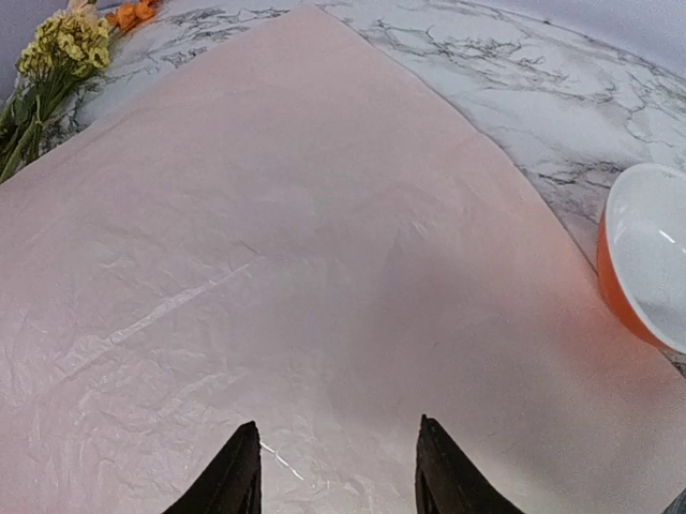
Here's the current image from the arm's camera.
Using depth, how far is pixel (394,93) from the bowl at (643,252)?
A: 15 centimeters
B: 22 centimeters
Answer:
B
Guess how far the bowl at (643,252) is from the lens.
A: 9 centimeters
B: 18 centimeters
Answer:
B
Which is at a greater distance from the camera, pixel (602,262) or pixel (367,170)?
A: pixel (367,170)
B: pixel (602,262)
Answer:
A
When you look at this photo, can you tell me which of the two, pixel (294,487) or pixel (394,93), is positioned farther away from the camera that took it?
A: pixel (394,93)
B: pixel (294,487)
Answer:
A
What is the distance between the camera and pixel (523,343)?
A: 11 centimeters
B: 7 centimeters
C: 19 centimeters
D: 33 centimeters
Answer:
C
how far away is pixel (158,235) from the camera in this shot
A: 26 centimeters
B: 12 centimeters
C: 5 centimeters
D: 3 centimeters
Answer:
A
